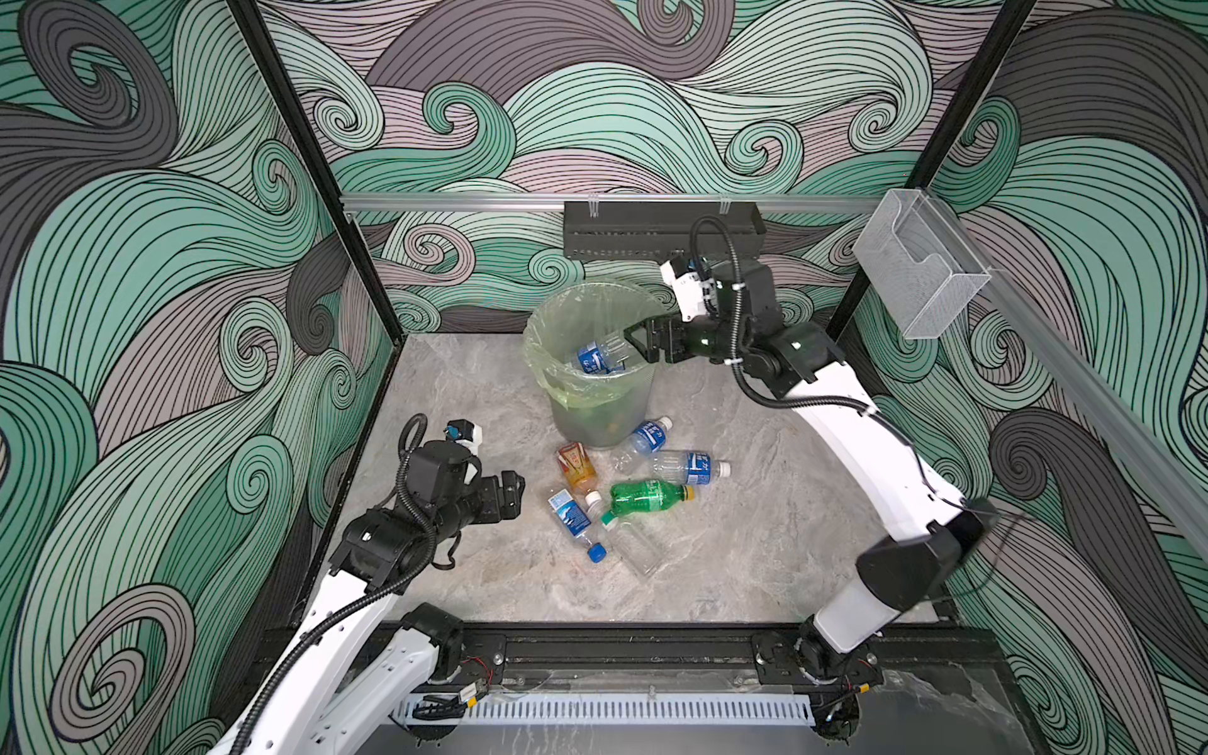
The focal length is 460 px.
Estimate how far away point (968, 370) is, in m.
0.83
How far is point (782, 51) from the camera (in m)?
0.78
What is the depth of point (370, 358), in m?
1.14
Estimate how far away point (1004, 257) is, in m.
0.75
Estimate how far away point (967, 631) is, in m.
0.82
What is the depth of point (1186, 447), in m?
0.52
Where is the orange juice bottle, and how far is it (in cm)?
(581, 472), 91.7 cm
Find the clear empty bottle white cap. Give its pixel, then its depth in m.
(639, 550), 0.865 m
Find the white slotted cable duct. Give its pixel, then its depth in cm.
(767, 709), 71.2 cm
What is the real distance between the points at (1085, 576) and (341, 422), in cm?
131.5
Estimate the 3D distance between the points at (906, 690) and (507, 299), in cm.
112.0
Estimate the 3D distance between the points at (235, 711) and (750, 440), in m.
1.03
